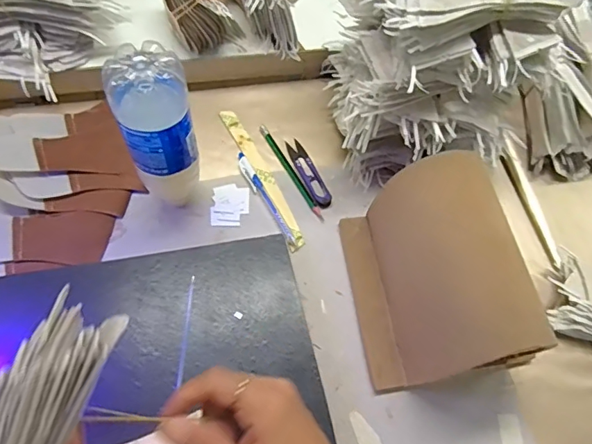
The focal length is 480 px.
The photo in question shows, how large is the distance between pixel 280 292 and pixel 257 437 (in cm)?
20.3

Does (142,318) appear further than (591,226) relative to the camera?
No

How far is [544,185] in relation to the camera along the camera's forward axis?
60.0 centimetres

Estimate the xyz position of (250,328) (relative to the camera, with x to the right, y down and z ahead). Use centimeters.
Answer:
(-4.4, 10.3, 46.6)

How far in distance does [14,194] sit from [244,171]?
0.25 meters

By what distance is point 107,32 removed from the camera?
599 mm

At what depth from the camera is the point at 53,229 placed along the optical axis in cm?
50.9

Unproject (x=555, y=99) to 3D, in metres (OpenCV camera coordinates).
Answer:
(0.318, -0.150, 0.597)

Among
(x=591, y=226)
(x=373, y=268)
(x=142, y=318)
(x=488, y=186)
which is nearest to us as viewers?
(x=488, y=186)

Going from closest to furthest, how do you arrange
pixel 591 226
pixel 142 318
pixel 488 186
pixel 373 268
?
1. pixel 488 186
2. pixel 142 318
3. pixel 373 268
4. pixel 591 226

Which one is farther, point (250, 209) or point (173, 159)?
point (250, 209)

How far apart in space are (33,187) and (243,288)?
0.837ft

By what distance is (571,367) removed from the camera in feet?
1.62

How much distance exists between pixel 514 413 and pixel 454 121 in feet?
0.96

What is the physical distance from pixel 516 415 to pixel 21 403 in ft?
1.39

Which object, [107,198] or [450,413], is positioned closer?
[450,413]

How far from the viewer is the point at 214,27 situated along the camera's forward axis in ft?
1.95

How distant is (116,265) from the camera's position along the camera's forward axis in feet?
1.58

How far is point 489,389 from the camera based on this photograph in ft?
1.56

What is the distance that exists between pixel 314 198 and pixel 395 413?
24.1 cm

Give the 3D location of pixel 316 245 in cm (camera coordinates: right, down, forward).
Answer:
(2.2, 2.6, 53.1)

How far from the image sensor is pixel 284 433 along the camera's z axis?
0.946ft

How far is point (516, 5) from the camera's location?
43.6cm
